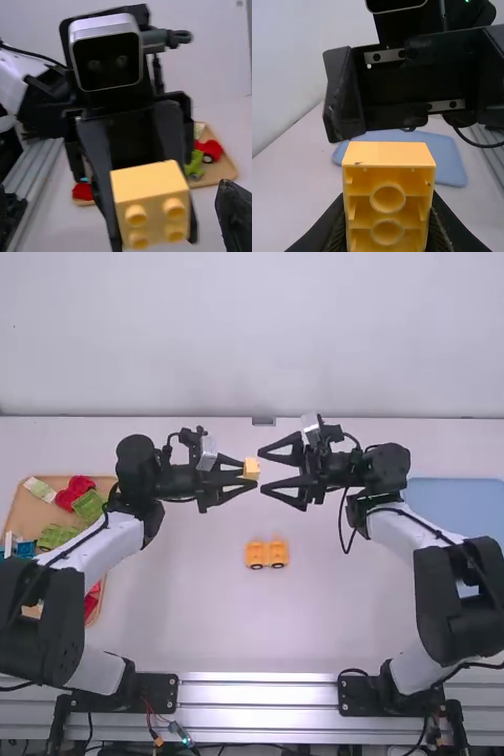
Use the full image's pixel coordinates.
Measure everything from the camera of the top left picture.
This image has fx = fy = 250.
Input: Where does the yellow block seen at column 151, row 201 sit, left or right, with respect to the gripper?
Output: Right, no doubt.
